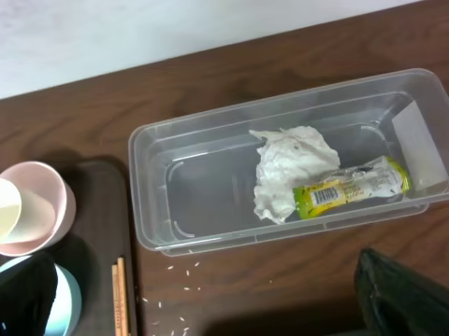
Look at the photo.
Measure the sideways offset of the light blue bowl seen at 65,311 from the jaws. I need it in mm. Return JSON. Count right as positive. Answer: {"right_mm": -167}
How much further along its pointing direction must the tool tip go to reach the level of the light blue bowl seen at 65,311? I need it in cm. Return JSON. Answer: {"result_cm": 19.2}
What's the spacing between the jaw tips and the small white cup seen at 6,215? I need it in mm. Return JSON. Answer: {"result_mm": 329}
